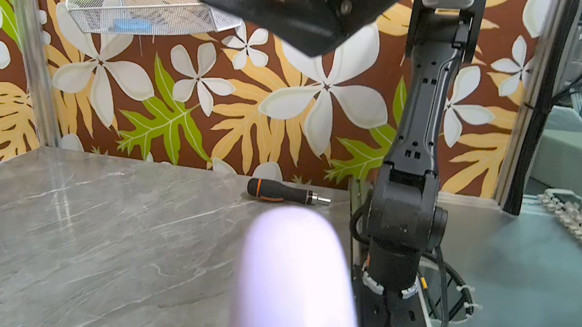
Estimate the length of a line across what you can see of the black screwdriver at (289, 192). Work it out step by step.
Real size ≈ 13.8 cm
Edges: (247, 188), (322, 196)
Size in pixels = √((322 − 247)² + (196 − 188)²) = 75 px
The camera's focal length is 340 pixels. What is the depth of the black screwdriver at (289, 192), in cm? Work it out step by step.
Distance = focal length × real size / size in pixels = 340 × 13.8 / 75 = 62.6 cm
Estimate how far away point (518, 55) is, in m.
0.594
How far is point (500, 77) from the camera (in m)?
0.611
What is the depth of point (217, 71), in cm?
71.7
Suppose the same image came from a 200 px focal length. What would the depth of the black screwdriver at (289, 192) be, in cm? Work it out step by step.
Distance = focal length × real size / size in pixels = 200 × 13.8 / 75 = 36.8 cm
